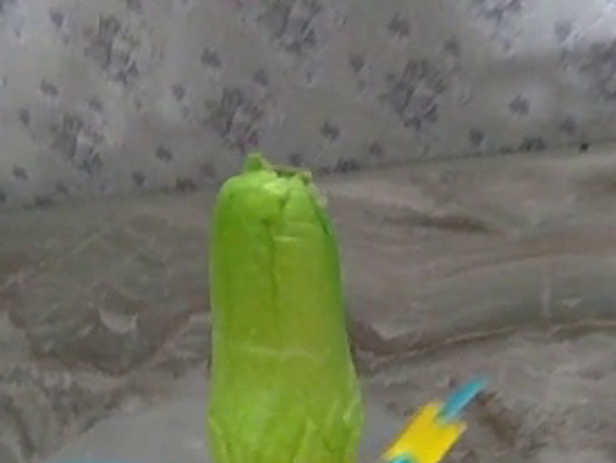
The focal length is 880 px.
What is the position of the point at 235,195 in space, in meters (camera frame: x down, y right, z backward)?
(-0.003, -0.006, -0.077)

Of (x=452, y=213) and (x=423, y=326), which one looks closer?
(x=423, y=326)

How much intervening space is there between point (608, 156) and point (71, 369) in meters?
0.32

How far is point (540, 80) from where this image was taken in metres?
0.51

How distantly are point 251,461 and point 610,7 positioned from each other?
0.45 m

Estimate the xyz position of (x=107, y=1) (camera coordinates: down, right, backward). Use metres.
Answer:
(-0.137, -0.120, -0.516)

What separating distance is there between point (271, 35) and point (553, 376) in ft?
0.82

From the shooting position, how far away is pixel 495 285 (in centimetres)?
44.6

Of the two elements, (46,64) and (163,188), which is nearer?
(46,64)

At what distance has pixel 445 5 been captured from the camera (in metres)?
0.48

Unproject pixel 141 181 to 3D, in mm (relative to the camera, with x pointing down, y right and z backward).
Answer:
(-35, -117, -611)

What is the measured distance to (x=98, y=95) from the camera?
0.56 m

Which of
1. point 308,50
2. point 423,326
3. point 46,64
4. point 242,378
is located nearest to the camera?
point 242,378

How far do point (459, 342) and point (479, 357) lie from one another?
1.4cm

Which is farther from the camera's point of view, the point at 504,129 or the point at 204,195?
the point at 204,195

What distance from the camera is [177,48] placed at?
53.1 centimetres

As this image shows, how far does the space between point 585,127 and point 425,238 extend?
0.12 meters

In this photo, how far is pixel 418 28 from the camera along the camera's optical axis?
19.52 inches

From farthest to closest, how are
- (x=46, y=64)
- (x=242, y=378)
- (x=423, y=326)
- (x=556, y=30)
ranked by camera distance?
(x=46, y=64)
(x=556, y=30)
(x=423, y=326)
(x=242, y=378)

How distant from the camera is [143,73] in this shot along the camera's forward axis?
54.8 centimetres

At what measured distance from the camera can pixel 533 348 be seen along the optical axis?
41.2 cm

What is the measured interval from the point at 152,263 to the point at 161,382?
9.8 centimetres

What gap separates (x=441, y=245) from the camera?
477 mm
